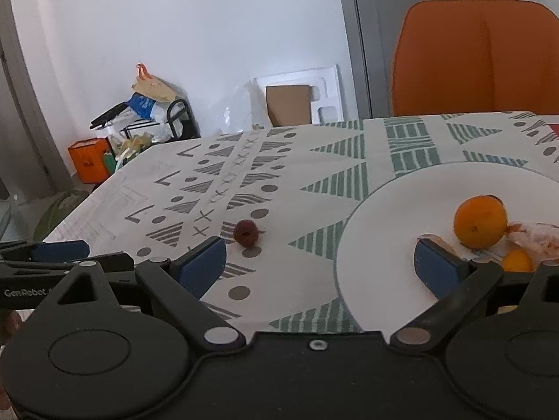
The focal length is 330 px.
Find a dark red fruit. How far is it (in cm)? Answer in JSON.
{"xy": [246, 233], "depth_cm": 28.9}
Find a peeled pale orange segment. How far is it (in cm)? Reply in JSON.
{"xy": [557, 242], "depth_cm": 16.5}
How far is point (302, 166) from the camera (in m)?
0.395
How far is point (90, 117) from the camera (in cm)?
205.6
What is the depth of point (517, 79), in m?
0.616
